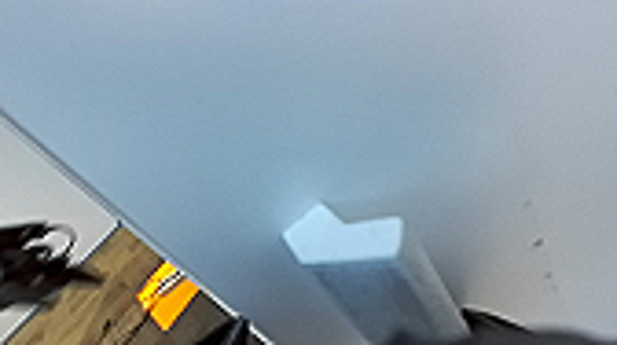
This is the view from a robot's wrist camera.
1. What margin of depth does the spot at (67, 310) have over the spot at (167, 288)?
~1.8ft
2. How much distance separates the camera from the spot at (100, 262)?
~9.5ft
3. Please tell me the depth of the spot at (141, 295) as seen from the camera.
~7.1ft
